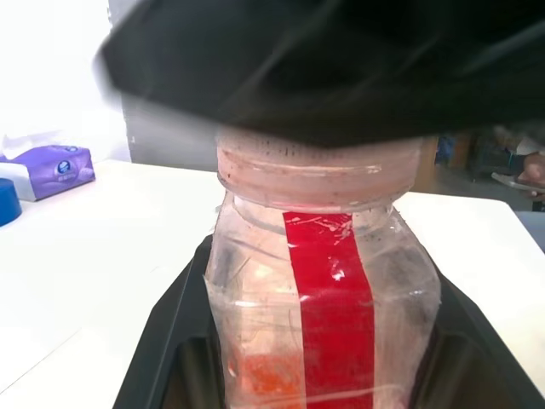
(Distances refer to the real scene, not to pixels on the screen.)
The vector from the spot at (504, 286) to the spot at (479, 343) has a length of 31.2 centimeters.
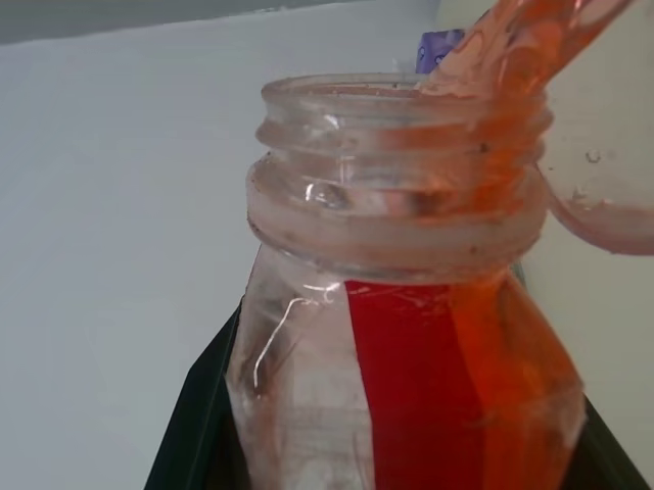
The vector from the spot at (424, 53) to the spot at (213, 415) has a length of 56.9 centimeters.
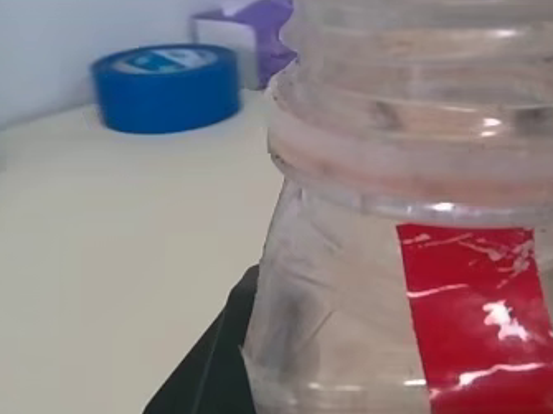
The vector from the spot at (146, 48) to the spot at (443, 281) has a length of 58.3 centimeters.
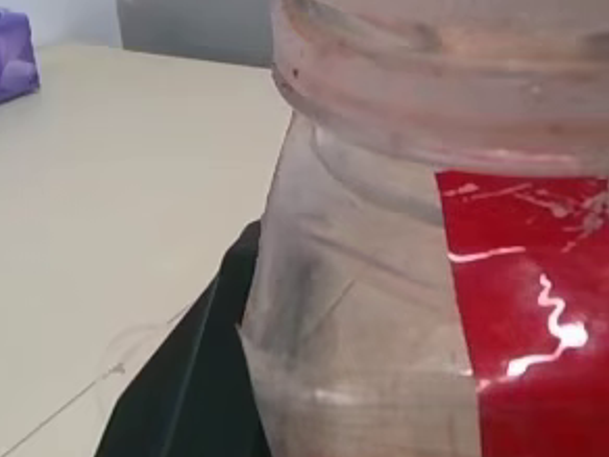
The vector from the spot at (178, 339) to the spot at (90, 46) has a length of 76.8 centimeters.
